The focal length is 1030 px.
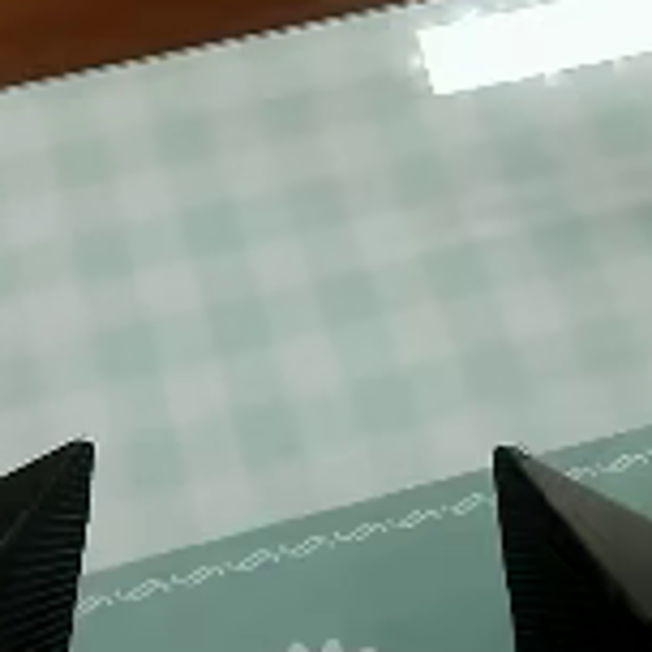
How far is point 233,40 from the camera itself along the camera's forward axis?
77.8 cm

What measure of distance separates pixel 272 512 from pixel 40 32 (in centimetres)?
39.8

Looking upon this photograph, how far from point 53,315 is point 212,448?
0.144 meters

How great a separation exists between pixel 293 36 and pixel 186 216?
17.3 cm

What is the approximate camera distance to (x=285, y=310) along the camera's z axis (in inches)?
27.31

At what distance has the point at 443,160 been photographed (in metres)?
0.740

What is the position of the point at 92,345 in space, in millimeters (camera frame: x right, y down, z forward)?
(-155, 13, 682)

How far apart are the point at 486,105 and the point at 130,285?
29.1cm

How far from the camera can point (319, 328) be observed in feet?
2.262

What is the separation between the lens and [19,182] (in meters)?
0.729

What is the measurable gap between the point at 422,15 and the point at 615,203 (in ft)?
0.688

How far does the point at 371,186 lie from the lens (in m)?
0.731

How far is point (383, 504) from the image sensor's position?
0.644 meters

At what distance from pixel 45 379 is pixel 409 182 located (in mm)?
286

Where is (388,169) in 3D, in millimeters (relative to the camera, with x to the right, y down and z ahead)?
(44, -112, 737)

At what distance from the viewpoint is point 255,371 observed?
2.221 ft

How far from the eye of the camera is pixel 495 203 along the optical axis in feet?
2.385

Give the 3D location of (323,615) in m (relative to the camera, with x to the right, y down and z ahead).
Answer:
(-0.001, 0.173, 0.617)
